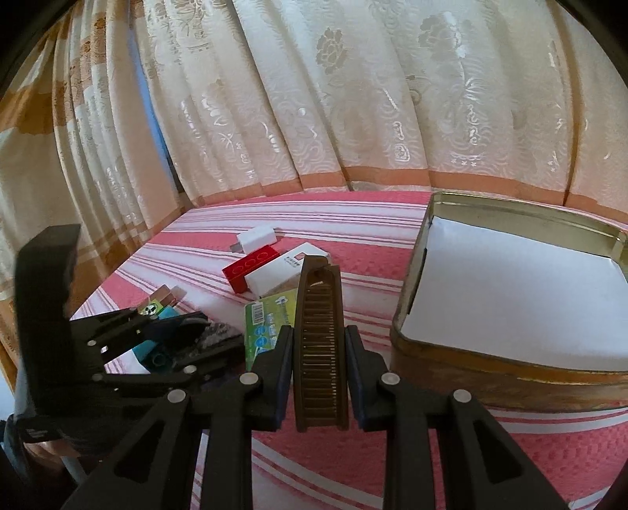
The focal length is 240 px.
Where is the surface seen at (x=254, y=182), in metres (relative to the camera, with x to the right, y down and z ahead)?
(-0.139, -0.193, 0.497)

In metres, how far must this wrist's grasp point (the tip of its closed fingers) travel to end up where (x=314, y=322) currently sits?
0.017

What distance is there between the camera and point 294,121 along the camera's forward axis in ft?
1.159

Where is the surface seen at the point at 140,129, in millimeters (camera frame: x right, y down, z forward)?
(-469, -374, 430)

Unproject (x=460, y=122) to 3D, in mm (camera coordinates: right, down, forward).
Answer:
(214, -219, 261)

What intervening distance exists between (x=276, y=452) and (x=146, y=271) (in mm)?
407

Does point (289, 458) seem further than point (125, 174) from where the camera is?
No

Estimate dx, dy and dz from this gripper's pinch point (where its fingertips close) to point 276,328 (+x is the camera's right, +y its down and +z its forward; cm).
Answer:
(-3.0, 0.5, 3.8)

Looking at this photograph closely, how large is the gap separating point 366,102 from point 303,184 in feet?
0.664

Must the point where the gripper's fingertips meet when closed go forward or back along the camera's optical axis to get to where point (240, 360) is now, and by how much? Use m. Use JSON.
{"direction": "forward", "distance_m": 0.038}

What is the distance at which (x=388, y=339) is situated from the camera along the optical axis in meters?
0.168

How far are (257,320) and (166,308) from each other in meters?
0.110

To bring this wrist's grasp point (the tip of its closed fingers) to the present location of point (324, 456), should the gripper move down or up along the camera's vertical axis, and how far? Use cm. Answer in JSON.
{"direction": "down", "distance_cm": 7.3}

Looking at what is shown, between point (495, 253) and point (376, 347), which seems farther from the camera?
point (495, 253)

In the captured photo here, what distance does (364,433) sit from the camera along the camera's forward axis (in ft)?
0.384

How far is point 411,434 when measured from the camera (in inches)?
2.03

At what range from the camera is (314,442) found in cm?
11.9

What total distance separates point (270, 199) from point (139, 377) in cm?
44.4

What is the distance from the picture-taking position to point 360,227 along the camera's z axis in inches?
12.12

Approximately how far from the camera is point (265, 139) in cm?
40.6

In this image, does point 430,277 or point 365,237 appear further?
point 365,237

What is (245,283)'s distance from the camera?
0.247m

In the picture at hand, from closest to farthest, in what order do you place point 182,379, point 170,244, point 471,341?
point 182,379 < point 471,341 < point 170,244

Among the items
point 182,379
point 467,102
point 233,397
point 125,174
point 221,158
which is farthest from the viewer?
point 125,174

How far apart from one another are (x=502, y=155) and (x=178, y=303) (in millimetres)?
507

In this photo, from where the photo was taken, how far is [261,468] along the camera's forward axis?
0.108 metres

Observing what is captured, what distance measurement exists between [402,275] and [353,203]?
195mm
